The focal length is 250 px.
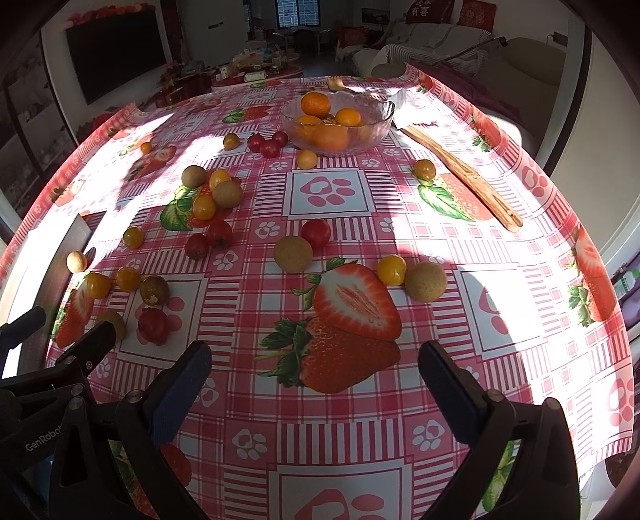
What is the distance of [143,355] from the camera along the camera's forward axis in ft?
0.435

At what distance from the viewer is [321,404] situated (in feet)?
0.384

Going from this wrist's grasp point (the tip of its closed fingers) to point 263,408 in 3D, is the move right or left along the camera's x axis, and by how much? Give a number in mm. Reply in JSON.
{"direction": "left", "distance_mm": 28}

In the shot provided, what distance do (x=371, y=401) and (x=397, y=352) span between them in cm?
3.2

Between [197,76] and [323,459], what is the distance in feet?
13.263

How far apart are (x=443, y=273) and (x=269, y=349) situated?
0.369 feet

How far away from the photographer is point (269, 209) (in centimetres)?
19.9

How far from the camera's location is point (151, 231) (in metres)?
0.198

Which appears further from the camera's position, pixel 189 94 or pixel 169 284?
pixel 189 94

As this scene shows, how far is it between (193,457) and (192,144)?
37.6cm

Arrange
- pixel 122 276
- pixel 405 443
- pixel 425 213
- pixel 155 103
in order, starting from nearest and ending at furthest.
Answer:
pixel 405 443 → pixel 122 276 → pixel 425 213 → pixel 155 103

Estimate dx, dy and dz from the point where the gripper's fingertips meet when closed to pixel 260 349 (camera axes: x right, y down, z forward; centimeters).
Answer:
(-3.2, 0.8, 0.7)

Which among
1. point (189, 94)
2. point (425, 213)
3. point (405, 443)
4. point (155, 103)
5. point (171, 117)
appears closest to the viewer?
point (405, 443)

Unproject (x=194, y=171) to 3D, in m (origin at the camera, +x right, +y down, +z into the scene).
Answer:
(-0.121, -0.104, 0.214)

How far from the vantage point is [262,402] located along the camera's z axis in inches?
4.67

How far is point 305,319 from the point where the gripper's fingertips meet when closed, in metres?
0.020

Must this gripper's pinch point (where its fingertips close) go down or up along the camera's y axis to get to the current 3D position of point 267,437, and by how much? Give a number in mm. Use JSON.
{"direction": "down", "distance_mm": 50}

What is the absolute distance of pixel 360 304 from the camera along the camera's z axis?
149 mm

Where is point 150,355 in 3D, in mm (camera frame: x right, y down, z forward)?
(-110, 55, 133)

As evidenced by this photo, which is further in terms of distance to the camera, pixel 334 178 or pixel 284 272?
pixel 334 178

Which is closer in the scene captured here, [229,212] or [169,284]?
[169,284]

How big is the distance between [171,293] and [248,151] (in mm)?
193

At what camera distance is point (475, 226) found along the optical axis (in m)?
0.181

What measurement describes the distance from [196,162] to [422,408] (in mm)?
332

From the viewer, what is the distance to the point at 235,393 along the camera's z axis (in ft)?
0.399

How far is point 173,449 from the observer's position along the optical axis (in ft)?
0.326

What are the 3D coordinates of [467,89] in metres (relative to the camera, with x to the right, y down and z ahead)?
(0.590, -0.706, 0.600)
